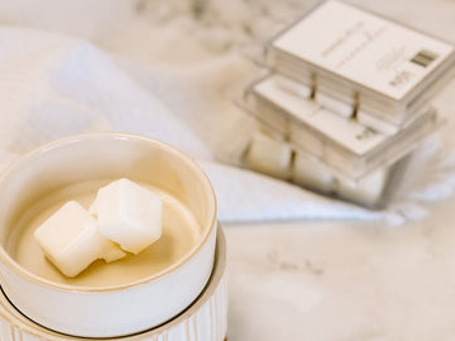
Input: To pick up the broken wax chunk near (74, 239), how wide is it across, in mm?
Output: 30 millimeters.
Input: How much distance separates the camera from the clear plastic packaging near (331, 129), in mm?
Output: 802 millimeters.
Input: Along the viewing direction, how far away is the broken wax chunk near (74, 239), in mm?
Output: 653 millimeters.
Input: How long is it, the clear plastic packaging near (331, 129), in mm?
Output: 106 millimeters.
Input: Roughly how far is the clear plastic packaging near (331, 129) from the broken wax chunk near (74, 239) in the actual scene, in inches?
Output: 8.5 inches.
